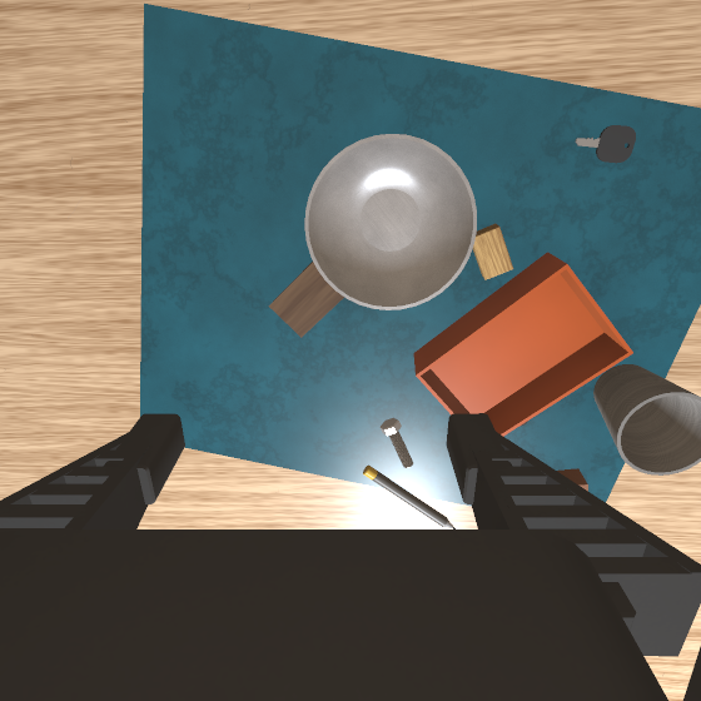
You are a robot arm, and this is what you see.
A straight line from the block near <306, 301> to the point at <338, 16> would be 9.0 inches long.
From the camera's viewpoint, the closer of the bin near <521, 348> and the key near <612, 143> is the key.
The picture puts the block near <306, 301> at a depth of 17.2 inches.
